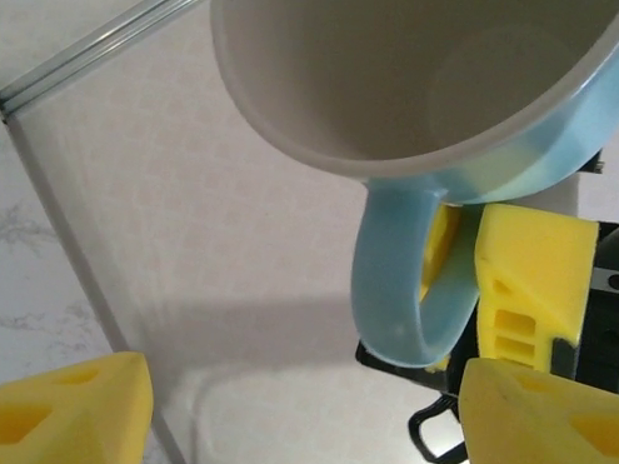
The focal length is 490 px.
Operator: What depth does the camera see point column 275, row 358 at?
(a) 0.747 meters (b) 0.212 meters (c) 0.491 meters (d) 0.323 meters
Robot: (a) 0.747 meters
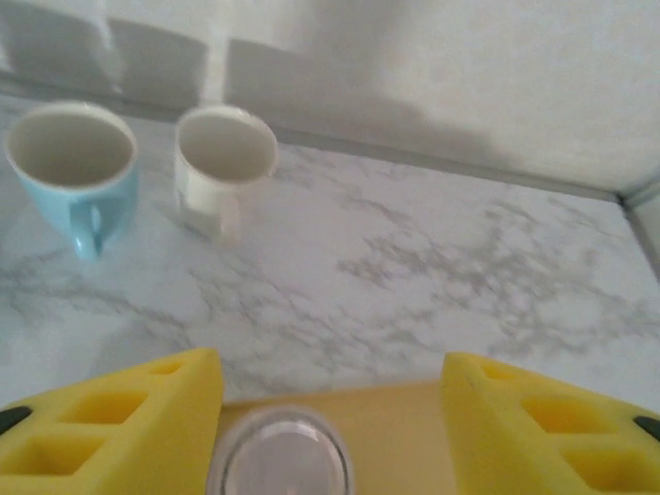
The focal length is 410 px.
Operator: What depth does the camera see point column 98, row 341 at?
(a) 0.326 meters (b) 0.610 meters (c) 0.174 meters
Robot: (a) 0.326 meters
